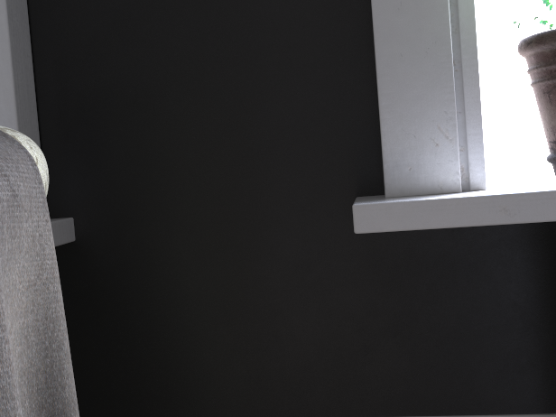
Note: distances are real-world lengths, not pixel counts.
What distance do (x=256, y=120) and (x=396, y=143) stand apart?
391mm

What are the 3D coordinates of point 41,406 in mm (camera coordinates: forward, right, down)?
(1157, -346, 291)

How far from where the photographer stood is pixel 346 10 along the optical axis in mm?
2076

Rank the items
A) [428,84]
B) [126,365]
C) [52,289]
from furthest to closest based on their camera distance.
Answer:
[126,365], [428,84], [52,289]

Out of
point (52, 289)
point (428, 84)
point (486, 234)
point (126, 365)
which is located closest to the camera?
point (52, 289)

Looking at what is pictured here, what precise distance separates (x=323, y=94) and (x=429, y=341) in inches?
27.5

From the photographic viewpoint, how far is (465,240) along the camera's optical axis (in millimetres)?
2080

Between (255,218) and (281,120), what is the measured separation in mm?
270

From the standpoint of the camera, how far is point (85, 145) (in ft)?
7.18

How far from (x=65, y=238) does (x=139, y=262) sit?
0.21m

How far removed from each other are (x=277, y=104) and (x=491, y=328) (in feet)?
2.62

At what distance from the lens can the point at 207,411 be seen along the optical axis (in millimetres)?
2195

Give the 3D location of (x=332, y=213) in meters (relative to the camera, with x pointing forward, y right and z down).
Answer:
(2.12, 0.14, 0.01)

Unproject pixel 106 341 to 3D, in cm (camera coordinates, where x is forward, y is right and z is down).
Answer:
(222, -48, 37)

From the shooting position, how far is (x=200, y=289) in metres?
2.17

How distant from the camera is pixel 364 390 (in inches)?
84.2

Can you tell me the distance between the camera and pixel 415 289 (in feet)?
6.91

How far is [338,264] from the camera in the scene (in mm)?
2124

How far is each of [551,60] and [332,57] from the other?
0.55m

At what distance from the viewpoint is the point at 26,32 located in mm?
2156

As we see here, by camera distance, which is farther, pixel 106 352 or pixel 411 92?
pixel 106 352

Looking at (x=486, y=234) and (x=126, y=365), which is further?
(x=126, y=365)

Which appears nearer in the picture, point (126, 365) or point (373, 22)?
point (373, 22)
